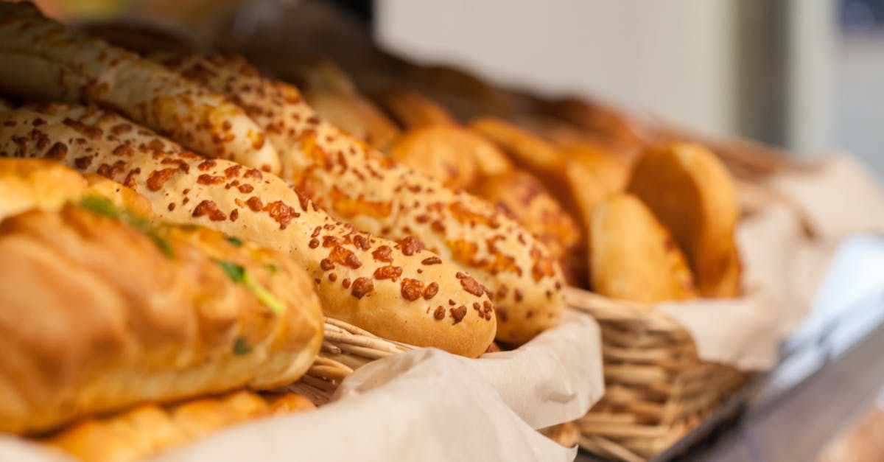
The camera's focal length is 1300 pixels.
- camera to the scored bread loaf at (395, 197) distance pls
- 730 mm
